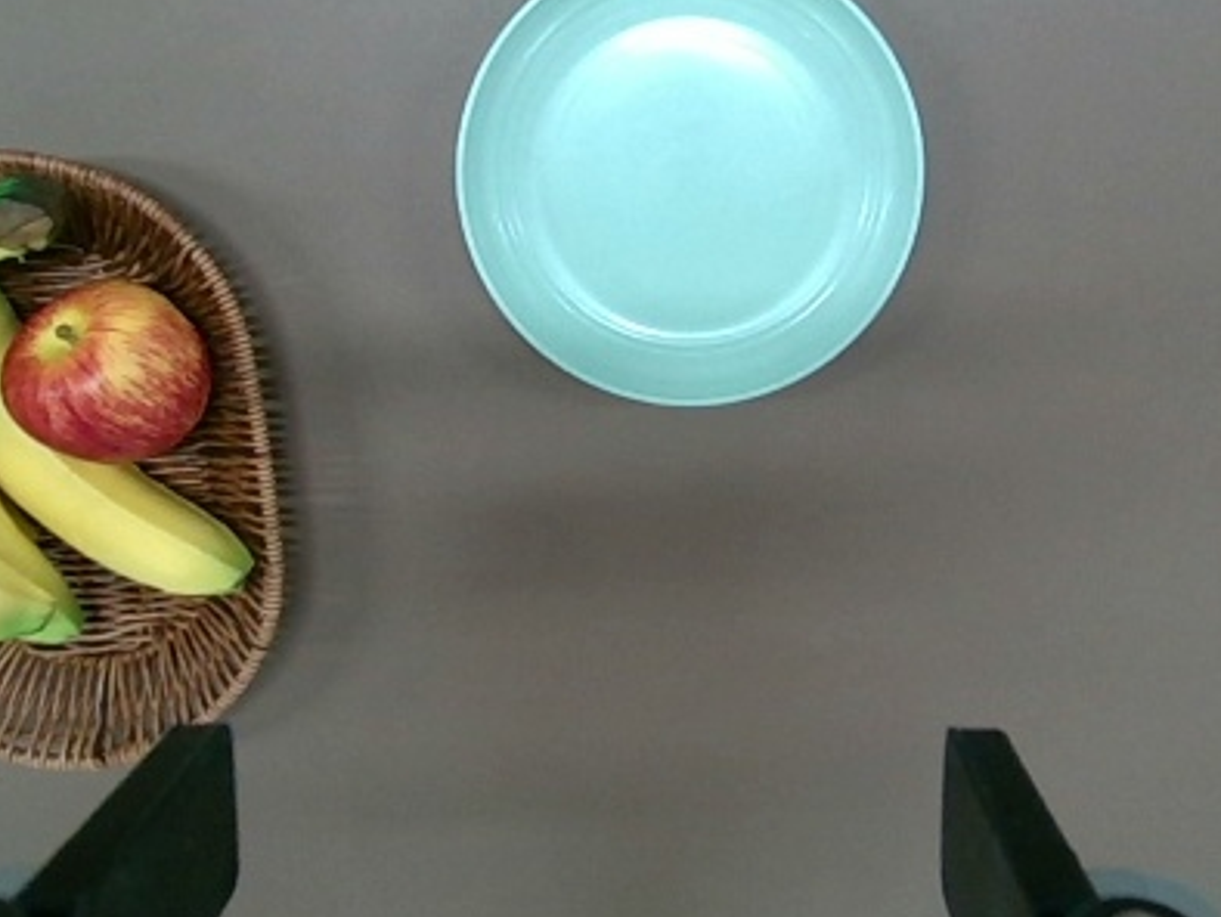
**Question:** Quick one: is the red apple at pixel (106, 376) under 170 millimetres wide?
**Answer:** yes

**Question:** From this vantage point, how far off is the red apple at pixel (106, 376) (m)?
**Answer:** About 0.480 metres.

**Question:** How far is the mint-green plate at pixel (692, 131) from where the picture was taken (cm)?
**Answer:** Around 52.4 centimetres.

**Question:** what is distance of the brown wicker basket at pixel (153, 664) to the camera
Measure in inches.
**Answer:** 22.1 inches or so.

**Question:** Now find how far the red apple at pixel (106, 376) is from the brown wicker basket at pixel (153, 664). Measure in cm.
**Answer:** My estimate is 16.4 centimetres.

